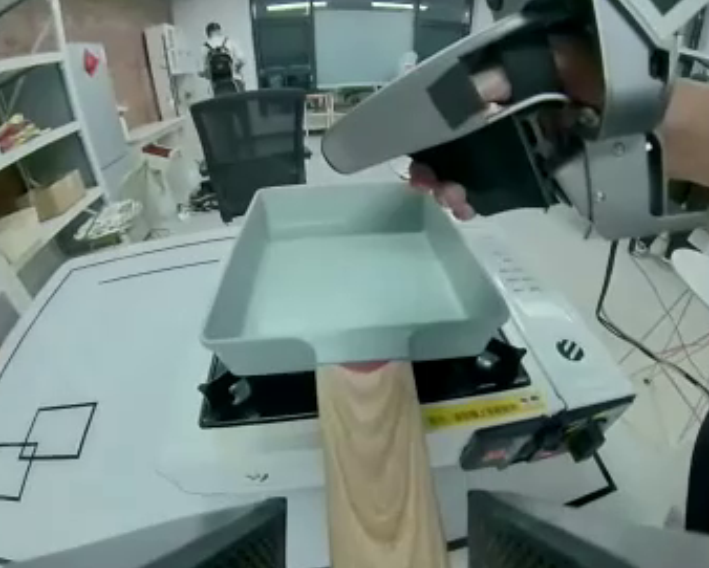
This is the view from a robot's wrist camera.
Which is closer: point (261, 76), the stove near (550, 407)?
the stove near (550, 407)
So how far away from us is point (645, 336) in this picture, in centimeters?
Point (645, 336) sits about 137.9 centimeters away.
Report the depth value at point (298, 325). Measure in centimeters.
Looks like 20.7 centimeters.
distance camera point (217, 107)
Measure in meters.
Depth: 1.294 meters.
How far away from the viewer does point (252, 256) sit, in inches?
Estimated at 9.9 inches.
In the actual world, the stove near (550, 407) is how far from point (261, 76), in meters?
Best guess: 6.012 meters.
